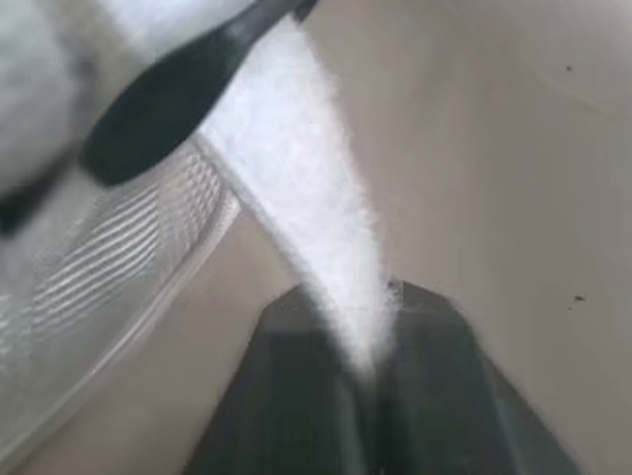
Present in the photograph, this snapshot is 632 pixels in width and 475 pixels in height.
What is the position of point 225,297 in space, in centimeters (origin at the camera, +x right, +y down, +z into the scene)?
(-1.4, 0.9, 11.6)

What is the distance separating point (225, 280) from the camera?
4.62 inches

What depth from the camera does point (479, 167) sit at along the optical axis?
7.89 inches

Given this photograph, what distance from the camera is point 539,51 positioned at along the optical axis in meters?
0.25

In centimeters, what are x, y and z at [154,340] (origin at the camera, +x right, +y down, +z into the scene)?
(-2.3, 1.4, 10.6)

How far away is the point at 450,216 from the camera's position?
0.597 ft

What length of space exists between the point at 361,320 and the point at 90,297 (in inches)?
1.50

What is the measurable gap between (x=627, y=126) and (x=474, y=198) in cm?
8.4

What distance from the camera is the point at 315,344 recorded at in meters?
0.07

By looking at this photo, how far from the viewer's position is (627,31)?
0.28 metres

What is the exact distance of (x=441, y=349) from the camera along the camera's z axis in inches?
2.86

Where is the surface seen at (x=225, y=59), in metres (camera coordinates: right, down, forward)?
(-0.008, -0.015, 0.066)

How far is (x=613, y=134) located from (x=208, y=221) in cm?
16.8

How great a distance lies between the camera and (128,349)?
0.10 m

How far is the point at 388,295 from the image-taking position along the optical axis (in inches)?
3.02
